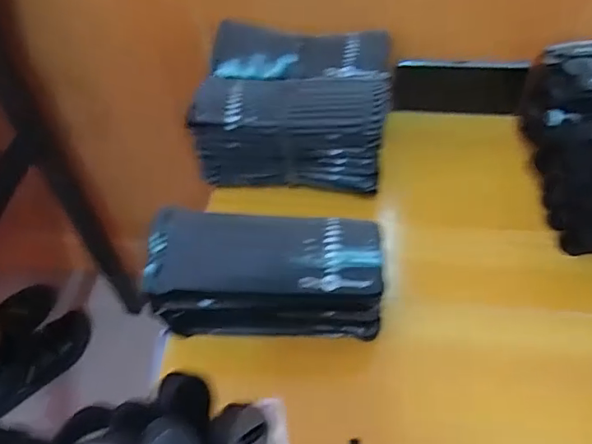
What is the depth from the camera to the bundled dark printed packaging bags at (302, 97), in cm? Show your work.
Edges: (189, 107), (390, 107)
Physical size across the line of sight ~ 23.4 cm
Apparent size = 390 - 189 = 201 px
Focal length ~ 510 px
Distance = focal length * physical size / apparent size = 510 * 23.4 / 201 = 59.4 cm
